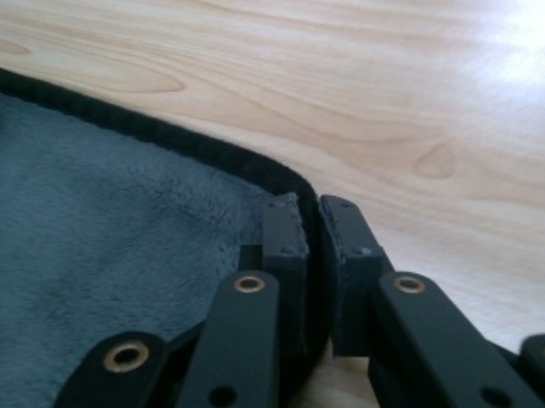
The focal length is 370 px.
Is the towel seen at (87, 237) less than 5.7 cm from the camera? Format: JSON
Answer:
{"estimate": false}
what's the real distance the surface at (269, 318) to the surface at (5, 145)
In cm, please. A rough figure will do. Format: JSON
Answer:
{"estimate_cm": 15}
Determine the distance from the towel seen at (87, 237) to the surface at (486, 310). In cm, please. A rough figure will do. Format: JSON
Answer:
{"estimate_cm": 12}
What's the camera's distance to the surface at (5, 145)? In cm, please. A rough figure will do. Format: JSON
Answer:
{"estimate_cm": 15}
Tell me the distance from the viewpoint to the surface at (424, 145). In cm, please. A rough figure will do. Format: JSON
Answer:
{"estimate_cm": 13}
